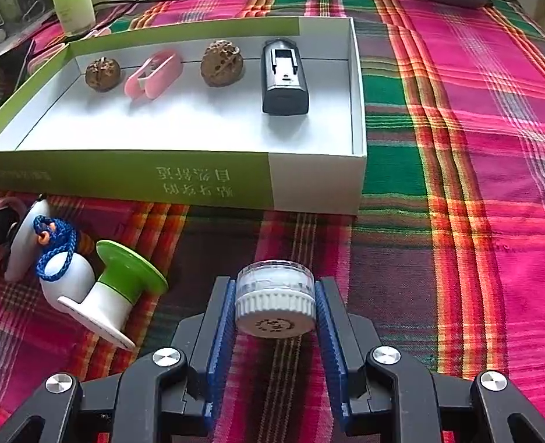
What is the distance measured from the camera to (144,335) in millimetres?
132

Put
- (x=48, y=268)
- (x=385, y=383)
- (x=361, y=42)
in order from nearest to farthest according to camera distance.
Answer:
1. (x=385, y=383)
2. (x=48, y=268)
3. (x=361, y=42)

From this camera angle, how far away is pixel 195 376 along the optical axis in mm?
74

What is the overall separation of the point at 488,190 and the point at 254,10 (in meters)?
0.293

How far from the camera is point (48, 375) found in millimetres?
121

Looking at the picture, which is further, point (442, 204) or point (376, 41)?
point (376, 41)

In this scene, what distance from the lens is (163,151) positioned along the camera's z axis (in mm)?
140

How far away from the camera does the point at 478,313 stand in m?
0.123

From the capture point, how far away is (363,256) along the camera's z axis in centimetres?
14.5

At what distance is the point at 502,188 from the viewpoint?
0.158 metres

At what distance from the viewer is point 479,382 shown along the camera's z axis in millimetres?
65

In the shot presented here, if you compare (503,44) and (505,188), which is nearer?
(505,188)

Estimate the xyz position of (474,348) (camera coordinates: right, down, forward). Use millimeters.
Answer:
(76, 50, 115)

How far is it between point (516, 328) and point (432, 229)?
0.192 ft

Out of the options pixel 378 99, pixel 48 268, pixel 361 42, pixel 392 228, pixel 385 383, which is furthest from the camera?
pixel 361 42

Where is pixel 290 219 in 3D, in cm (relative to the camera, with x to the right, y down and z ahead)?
(0.8, -0.1, 15.9)

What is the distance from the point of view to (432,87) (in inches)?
8.40

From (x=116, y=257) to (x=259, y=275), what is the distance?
54 millimetres

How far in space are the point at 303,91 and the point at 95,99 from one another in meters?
0.166

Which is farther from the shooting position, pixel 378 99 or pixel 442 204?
pixel 378 99

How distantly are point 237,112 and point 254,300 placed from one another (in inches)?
5.33

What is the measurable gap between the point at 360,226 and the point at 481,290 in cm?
6.1

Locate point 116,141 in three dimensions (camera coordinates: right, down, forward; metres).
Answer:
(-0.098, -0.050, 0.207)
